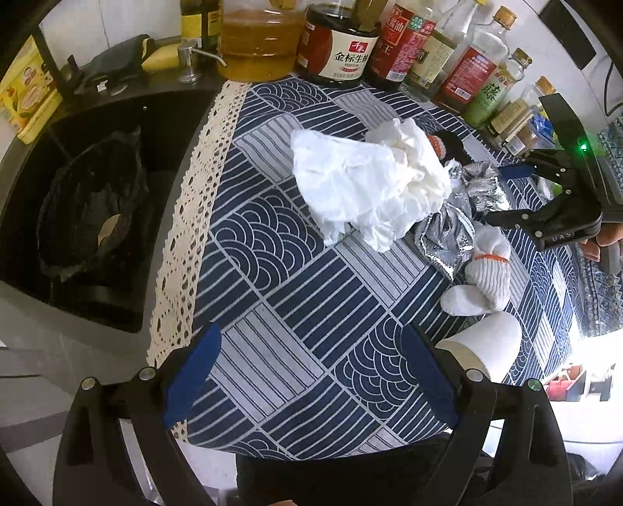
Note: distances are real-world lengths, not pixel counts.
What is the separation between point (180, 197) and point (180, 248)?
49 mm

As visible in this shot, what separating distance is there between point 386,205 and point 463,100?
1.196 feet

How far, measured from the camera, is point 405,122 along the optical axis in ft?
0.456

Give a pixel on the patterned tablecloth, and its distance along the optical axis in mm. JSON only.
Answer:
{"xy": [296, 296], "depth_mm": 187}

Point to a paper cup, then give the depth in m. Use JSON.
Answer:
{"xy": [109, 224], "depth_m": 0.303}

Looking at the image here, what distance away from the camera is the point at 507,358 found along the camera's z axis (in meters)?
0.143

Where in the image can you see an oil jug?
(257,43)

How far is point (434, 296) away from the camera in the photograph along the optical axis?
0.212m

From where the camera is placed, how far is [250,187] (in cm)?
20.5

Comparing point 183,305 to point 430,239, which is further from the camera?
point 430,239

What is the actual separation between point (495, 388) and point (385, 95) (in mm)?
386

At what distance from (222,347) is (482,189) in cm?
27.3

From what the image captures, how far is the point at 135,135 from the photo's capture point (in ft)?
0.855

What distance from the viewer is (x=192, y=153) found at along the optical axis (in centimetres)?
20.3

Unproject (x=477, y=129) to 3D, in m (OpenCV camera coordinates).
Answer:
(0.318, -0.255, 0.333)

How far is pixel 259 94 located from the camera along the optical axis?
9.66 inches

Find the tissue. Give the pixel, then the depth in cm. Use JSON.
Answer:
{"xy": [370, 187], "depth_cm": 13.7}

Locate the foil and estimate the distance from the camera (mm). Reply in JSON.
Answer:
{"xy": [448, 230], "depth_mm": 184}

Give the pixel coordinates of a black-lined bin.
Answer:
[94,206]

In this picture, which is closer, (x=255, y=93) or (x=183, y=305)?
(x=183, y=305)

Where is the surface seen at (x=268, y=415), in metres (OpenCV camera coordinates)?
(-0.035, 0.120, 0.156)

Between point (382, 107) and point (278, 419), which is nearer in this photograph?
point (278, 419)

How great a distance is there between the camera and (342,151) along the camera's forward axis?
0.139 metres
